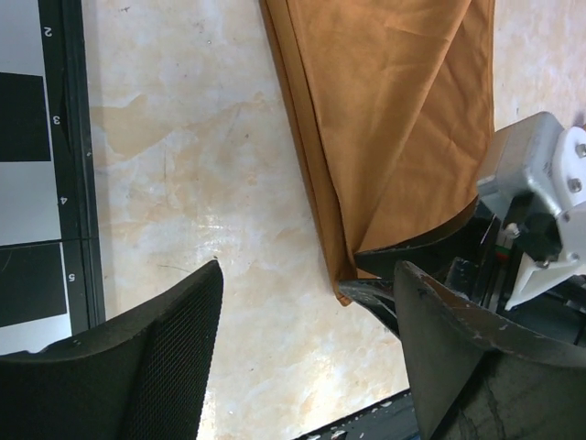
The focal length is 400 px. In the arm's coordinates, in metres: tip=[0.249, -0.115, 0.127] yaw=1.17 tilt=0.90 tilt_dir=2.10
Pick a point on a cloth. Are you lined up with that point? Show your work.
Cloth: pixel (384, 60)
Going straight down, the gripper lands at: (195, 222)
Error right in the image ≈ 0.148 m
Error up in the image ≈ 0.109 m
Image right, in the arm's axes = (cos(yaw), sin(yaw)) = (cos(1.17), sin(1.17)) = (0.390, 0.921)
Image up, in the arm's axes = (-sin(yaw), cos(yaw)) = (-0.921, 0.390)
Move = error right * image right + error up * image up = 0.148 * (0.390, 0.921) + 0.109 * (-0.921, 0.390) = (-0.043, 0.179) m
New position = tip + move = (0.249, -0.115) + (-0.043, 0.179) = (0.206, 0.064) m
Length of the move = sqrt((-0.043)^2 + 0.179^2) = 0.184 m
Lined up (within 0.02 m)? 0.184 >= 0.02, so no
